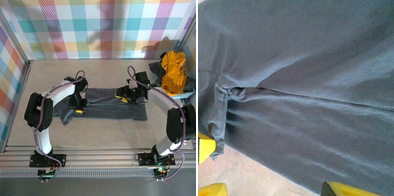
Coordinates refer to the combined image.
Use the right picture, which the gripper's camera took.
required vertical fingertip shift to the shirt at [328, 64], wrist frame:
Up: 1.0 inches.
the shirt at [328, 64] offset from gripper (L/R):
Right: 2.0 inches.
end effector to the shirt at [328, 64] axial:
5.1 inches.
